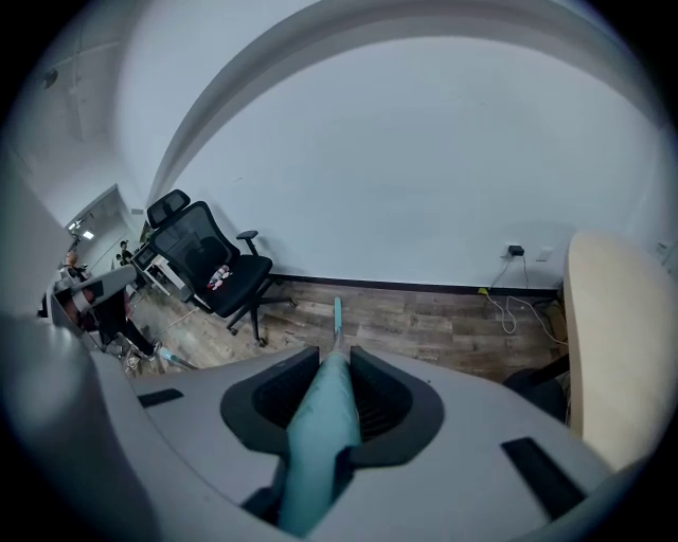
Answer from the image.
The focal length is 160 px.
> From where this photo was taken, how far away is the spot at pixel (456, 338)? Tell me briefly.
Maybe 757 mm.
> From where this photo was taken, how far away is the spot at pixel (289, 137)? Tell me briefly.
Maybe 606 mm.
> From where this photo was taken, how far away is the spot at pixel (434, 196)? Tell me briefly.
Maybe 603 mm.
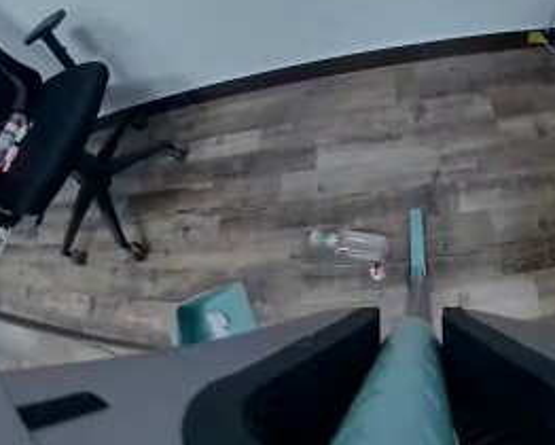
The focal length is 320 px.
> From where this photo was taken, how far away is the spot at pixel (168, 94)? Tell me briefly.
Maybe 1378 mm.
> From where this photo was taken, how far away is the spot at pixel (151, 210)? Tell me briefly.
Maybe 1294 mm.
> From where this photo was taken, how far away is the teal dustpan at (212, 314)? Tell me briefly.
Maybe 1005 mm.
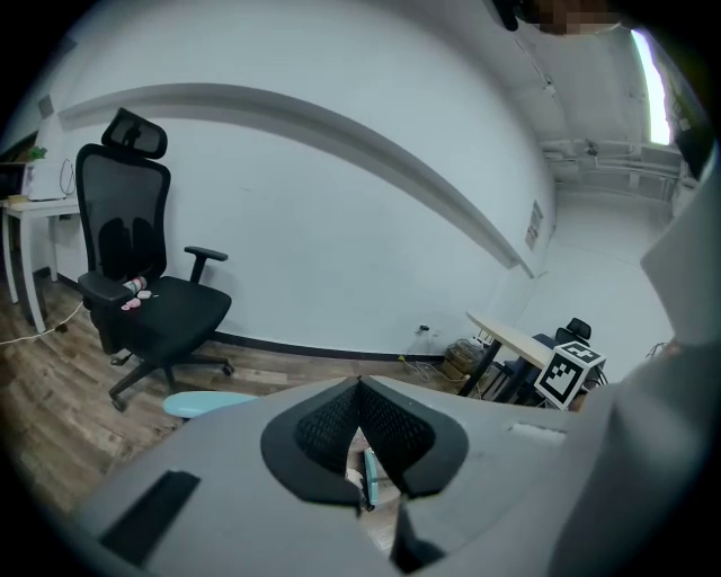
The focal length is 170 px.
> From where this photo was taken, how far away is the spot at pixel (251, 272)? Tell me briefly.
Maybe 907 mm.
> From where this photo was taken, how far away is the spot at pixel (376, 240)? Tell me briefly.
Maybe 1080 mm.
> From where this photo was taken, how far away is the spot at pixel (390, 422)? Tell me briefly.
Maybe 76 mm.
